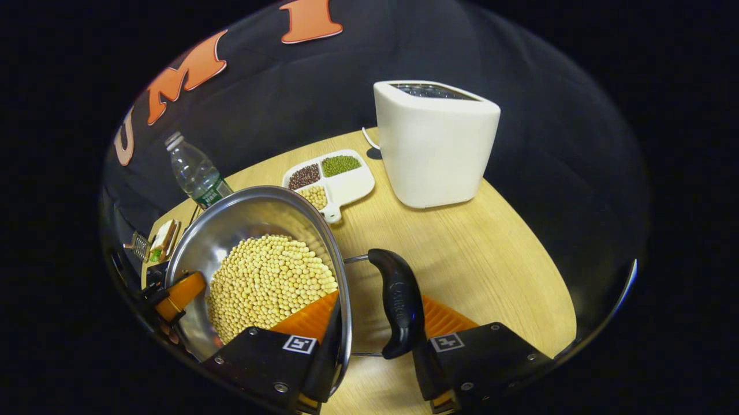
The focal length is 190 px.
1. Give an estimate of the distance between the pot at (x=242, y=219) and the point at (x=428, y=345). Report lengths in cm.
24.3 cm.
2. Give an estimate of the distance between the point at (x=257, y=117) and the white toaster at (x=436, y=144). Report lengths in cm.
49.2 cm.
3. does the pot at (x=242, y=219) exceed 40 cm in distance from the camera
No.
